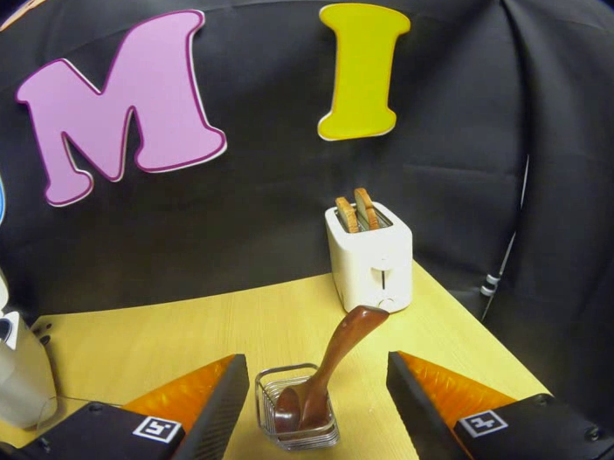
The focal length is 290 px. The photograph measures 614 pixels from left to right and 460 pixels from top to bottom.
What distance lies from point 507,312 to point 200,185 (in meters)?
0.723

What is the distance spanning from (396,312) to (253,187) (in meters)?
0.345

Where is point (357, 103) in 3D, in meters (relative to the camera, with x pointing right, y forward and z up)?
(0.086, 0.434, 0.246)

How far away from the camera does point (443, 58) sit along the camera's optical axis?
39.2 cm

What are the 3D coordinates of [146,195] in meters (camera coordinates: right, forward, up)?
(-0.268, 0.415, 0.069)

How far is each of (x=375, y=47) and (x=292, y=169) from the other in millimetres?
290

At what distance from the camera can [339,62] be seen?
14.82 inches

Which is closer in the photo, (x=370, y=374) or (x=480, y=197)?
(x=370, y=374)

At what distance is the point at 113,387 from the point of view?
0.327m

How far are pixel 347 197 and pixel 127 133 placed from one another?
1.368 ft

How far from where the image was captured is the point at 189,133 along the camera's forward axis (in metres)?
0.372

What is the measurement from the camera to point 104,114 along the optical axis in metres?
0.306

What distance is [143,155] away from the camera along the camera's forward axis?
36.7cm

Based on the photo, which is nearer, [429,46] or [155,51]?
[155,51]

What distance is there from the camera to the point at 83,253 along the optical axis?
0.436 meters

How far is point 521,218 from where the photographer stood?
1.561 ft

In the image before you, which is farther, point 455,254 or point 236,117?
point 455,254

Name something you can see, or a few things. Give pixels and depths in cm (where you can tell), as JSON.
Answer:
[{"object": "clear chopstick holder", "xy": [296, 420]}, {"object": "toaster", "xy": [371, 267], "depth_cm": 40.2}, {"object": "wooden spoon", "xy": [330, 367]}]
